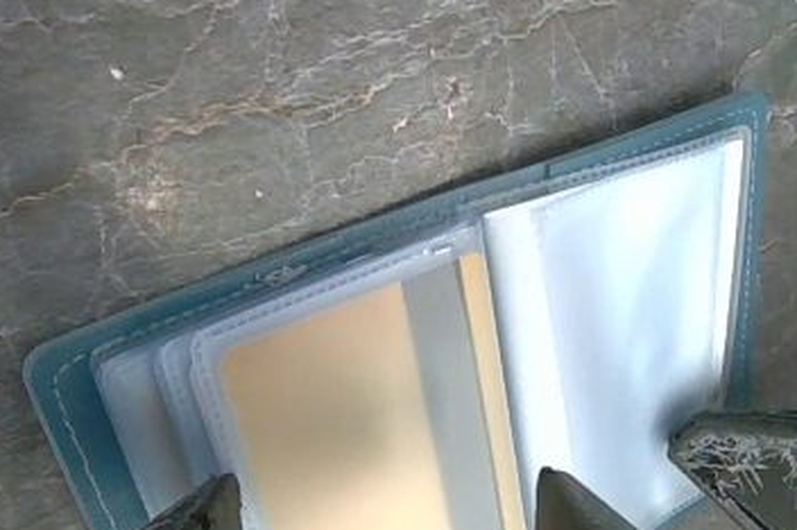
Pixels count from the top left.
Distance from the fingertips to the card holder near <386, 377>: 1.1 in.
